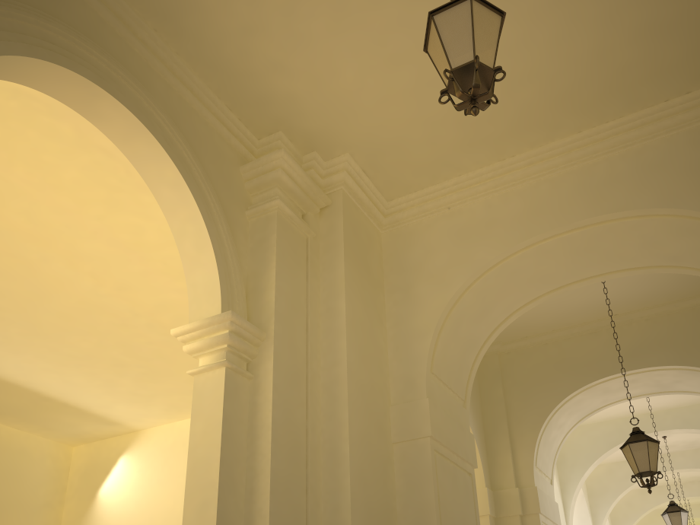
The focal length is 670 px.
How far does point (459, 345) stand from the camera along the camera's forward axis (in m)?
7.95

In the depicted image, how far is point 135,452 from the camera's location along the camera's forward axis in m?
15.1

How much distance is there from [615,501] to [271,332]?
15511 millimetres

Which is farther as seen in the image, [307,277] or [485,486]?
[485,486]

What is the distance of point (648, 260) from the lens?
772 cm

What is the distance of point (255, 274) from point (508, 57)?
10.5 feet

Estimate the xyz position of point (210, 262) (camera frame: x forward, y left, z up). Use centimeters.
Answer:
(617, 127, -1)

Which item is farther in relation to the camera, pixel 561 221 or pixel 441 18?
pixel 561 221

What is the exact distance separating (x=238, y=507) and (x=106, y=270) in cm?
542

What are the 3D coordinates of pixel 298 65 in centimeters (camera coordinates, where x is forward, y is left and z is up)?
(668, 49, 185)

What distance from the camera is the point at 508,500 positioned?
10295 mm

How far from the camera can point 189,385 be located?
13185mm

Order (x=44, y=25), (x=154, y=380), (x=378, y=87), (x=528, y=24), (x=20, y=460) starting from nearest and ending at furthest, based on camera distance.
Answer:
(x=44, y=25) < (x=528, y=24) < (x=378, y=87) < (x=154, y=380) < (x=20, y=460)

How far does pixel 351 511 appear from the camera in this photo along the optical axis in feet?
18.8

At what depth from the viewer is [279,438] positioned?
5.69 m

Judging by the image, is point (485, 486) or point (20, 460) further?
point (20, 460)

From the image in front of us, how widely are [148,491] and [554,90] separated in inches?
469

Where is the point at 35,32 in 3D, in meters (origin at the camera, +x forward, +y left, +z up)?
(5.10, 2.25, 1.62)

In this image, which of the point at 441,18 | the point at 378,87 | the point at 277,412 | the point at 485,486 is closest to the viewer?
the point at 441,18

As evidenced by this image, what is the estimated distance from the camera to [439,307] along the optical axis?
7.52m

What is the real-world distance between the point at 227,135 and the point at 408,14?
7.06 feet

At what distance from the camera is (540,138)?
298 inches

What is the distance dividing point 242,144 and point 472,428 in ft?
19.6
